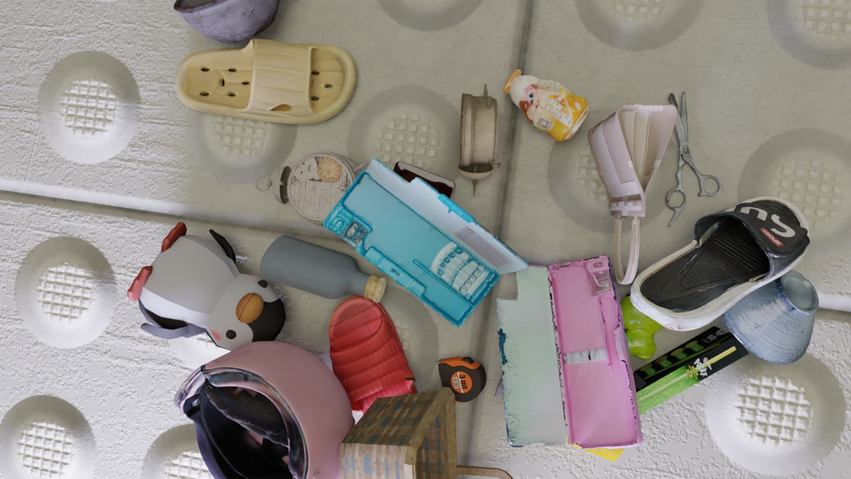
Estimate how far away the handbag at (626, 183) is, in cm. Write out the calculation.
Opposite edges: (667, 105), (619, 283)
Real span parallel to the image plane ≈ 21.8 cm
Apparent span = √((667 − 619)² + (283 − 105)²) = 184 px
Focal length ≈ 610 px
Depth = focal length × real span / apparent span = 610 × 21.8 / 184 = 72.3 cm
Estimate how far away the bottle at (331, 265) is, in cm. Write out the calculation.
Opposite edges: (263, 253), (384, 292)
Real span parallel to the image plane ≈ 17.0 cm
Apparent span = √((384 − 263)² + (292 − 253)²) = 127 px
Depth = focal length × real span / apparent span = 610 × 17.0 / 127 = 81.7 cm
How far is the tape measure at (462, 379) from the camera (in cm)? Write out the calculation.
Opposite edges: (440, 378), (486, 378)
Real span parallel to the image plane ≈ 6.2 cm
Apparent span = 486 − 440 = 46 px
Depth = focal length × real span / apparent span = 610 × 6.2 / 46 = 82.2 cm
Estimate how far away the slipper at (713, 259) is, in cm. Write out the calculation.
Opposite edges: (639, 311), (797, 208)
Real span parallel to the image plane ≈ 21.5 cm
Apparent span = √((797 − 639)² + (311 − 208)²) = 189 px
Depth = focal length × real span / apparent span = 610 × 21.5 / 189 = 69.4 cm
